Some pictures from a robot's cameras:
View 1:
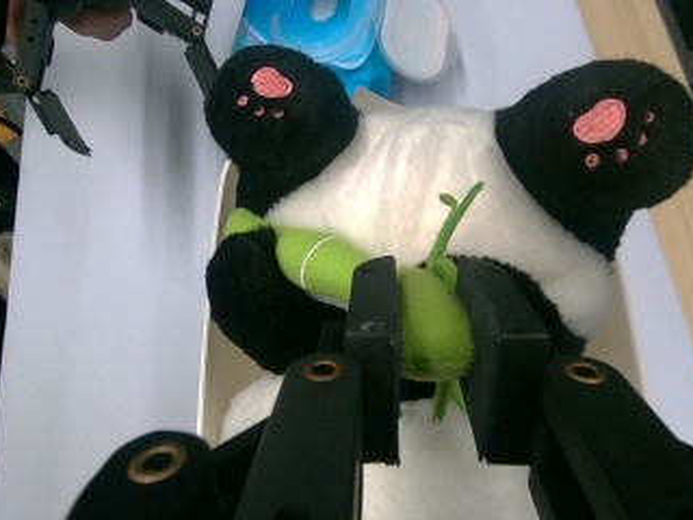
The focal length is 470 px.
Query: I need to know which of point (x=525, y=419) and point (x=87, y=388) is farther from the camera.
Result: point (x=87, y=388)
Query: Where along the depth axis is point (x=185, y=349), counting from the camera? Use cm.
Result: 35.3
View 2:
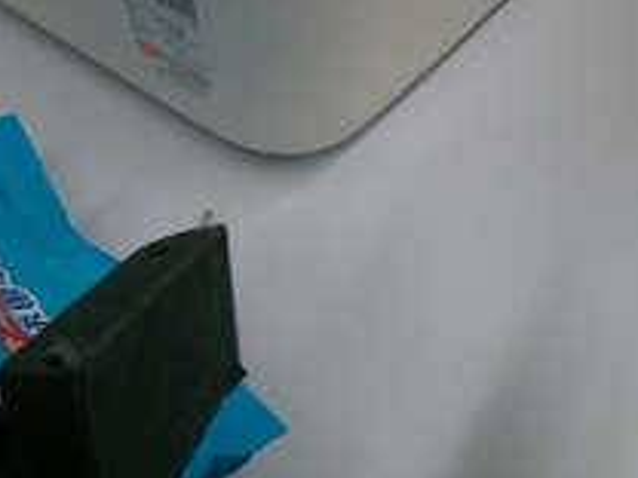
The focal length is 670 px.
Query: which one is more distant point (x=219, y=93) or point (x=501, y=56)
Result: point (x=501, y=56)
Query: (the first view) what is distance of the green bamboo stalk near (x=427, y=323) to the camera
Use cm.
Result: 8.8
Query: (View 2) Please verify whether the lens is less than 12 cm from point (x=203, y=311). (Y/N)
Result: Y.
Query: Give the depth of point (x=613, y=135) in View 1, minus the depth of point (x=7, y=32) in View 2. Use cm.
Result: -13.8
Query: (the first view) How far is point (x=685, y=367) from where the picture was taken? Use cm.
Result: 32.8
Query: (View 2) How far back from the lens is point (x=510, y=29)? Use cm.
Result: 26.4
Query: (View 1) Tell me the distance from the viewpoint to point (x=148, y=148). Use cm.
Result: 40.7
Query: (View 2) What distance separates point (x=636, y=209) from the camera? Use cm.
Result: 21.3
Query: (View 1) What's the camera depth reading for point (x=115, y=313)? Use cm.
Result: 36.5
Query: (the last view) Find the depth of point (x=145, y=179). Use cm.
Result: 21.5
